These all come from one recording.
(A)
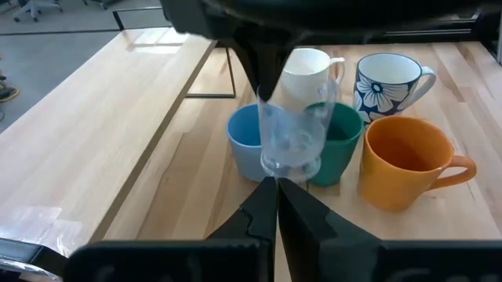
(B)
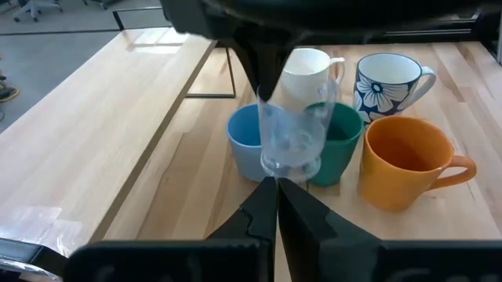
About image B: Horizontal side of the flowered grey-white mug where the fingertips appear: left
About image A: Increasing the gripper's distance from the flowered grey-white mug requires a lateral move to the left.
